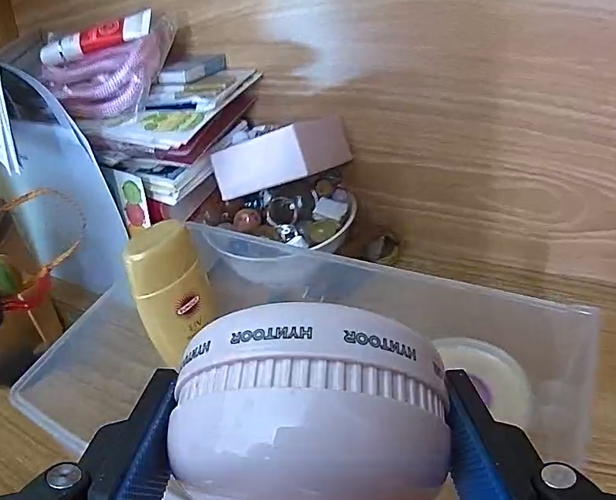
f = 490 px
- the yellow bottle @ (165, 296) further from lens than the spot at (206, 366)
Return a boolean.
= True
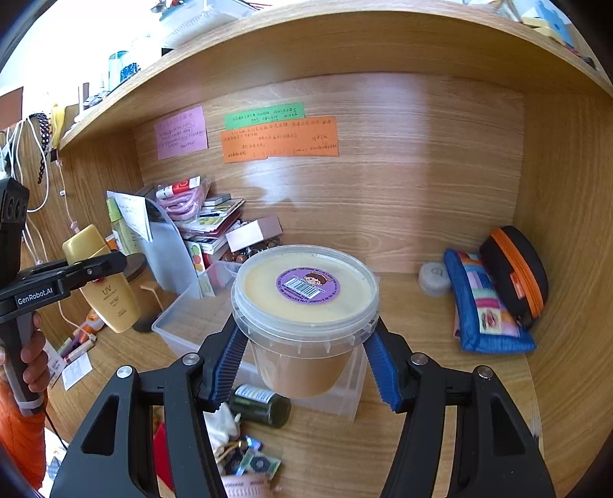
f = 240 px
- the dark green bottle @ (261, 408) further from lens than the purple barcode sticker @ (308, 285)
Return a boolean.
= True
